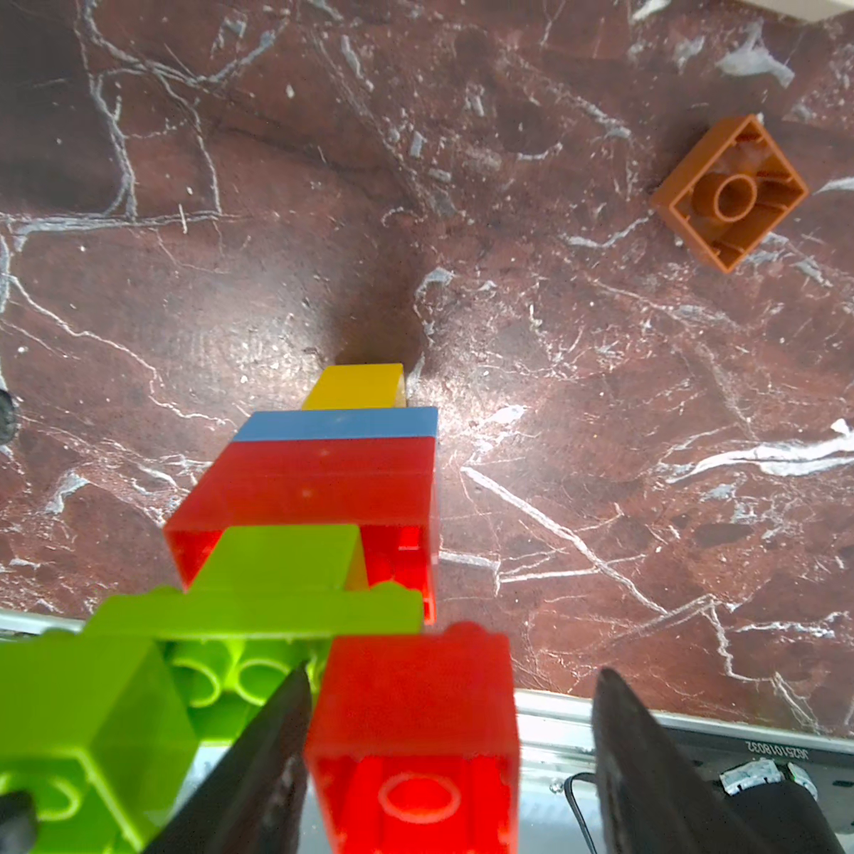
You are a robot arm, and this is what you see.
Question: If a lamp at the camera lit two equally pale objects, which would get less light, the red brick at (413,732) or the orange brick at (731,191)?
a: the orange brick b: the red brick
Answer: a

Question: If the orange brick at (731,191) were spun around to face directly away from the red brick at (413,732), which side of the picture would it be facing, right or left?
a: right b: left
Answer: a

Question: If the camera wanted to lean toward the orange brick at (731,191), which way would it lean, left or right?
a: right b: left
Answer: a

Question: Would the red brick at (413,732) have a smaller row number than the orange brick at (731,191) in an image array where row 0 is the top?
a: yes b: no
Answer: b

